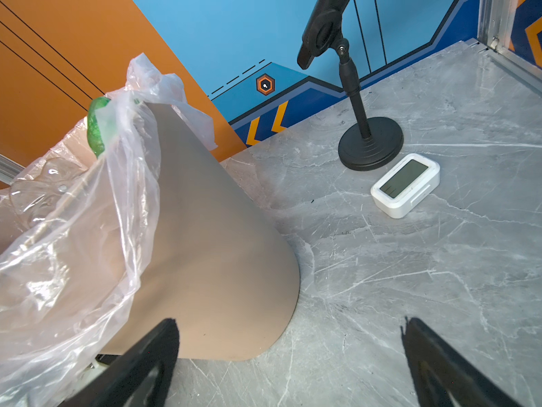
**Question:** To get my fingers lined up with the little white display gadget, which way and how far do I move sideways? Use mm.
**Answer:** 174 right

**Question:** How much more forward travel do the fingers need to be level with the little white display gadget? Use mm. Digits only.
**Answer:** 233

